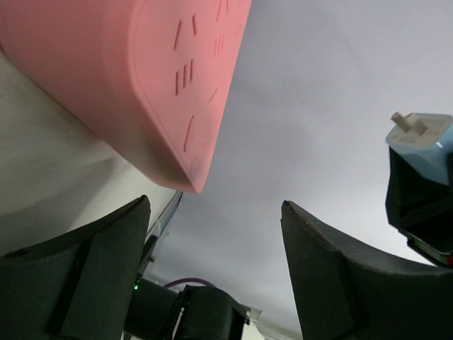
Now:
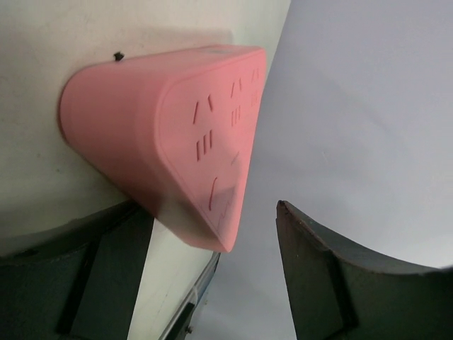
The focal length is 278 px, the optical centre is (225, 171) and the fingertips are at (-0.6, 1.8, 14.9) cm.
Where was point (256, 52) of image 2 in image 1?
out of view
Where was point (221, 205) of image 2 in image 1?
[196, 147]
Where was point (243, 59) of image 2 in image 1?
out of view
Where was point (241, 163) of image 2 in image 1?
[219, 100]
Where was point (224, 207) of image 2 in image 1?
[199, 149]
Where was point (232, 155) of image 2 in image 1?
[211, 91]
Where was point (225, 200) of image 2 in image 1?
[200, 140]
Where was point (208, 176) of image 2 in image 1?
[185, 114]
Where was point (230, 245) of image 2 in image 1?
[201, 186]
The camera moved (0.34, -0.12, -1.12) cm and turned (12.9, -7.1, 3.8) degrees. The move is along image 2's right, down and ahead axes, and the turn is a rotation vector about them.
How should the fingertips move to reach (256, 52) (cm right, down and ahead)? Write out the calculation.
Same point in image 1: out of view, so can't triangulate
Estimated depth ≈ 16.5 cm
Right of the camera = (x − centre x) × depth ÷ focal length = (256 − 225) × 16.5 ÷ 278 = 1.8 cm
Down from the camera = (y − centre y) × depth ÷ focal length = (52 − 171) × 16.5 ÷ 278 = -7.1 cm
From the fingertips = (right, down, depth) − fingertips = (1.8, -7.1, 16.5) − (-0.6, 1.8, 14.9) = (2.4, -8.9, 1.6) cm
Between the fingers? no
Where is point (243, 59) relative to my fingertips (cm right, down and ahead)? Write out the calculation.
Same point in image 1: out of view, so can't triangulate
Estimated depth ≈ 13.5 cm
Right of the camera = (x − centre x) × depth ÷ focal length = (243 − 225) × 13.5 ÷ 278 = 0.9 cm
Down from the camera = (y − centre y) × depth ÷ focal length = (59 − 171) × 13.5 ÷ 278 = -5.4 cm
From the fingertips = (right, down, depth) − fingertips = (0.9, -5.4, 13.5) − (-0.6, 1.8, 14.9) = (1.5, -7.2, -1.4) cm
Between the fingers? no
